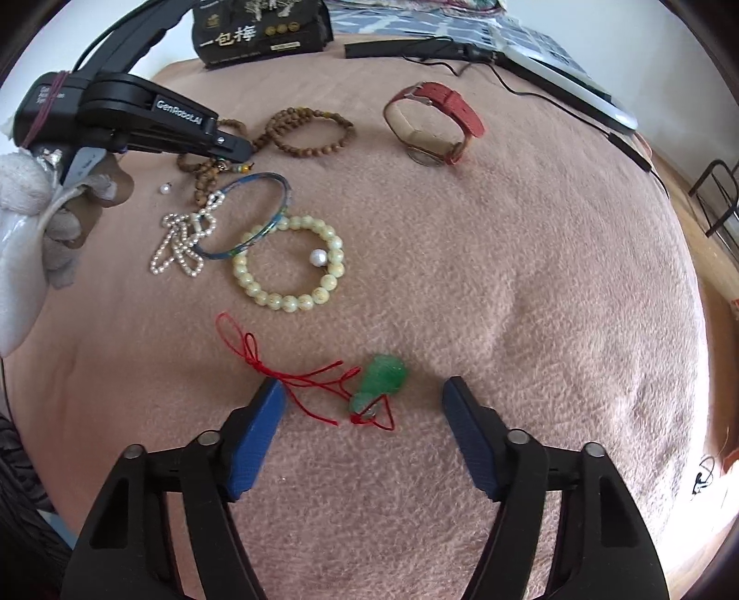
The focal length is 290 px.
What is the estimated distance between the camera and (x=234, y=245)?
15.0 cm

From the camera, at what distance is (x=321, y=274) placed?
0.455 ft

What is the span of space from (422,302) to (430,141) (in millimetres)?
118

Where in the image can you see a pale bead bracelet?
[286, 301]

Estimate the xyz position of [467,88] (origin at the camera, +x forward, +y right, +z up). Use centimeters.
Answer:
(22.2, 11.1, 23.2)

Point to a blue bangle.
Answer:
(259, 215)

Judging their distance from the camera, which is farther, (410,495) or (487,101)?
(487,101)

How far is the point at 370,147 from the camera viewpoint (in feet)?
0.580

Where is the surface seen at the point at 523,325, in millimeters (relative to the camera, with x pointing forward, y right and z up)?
(124, 79, -9)

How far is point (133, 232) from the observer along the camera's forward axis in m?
0.165

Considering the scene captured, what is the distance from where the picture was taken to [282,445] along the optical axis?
0.109m

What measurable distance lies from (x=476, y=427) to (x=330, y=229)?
11.5 cm

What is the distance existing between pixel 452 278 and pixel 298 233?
3.34 inches

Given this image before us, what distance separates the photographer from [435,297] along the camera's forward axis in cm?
13.1

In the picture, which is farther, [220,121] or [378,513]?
[220,121]

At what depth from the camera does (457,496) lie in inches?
3.79

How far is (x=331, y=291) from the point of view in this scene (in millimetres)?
135

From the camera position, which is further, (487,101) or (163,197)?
(487,101)

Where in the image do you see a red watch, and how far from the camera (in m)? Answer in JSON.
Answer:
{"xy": [438, 123], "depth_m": 0.189}

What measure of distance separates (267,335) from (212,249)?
0.069m

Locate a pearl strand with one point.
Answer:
(182, 239)

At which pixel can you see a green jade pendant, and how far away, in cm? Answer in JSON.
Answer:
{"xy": [381, 381], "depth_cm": 11.8}
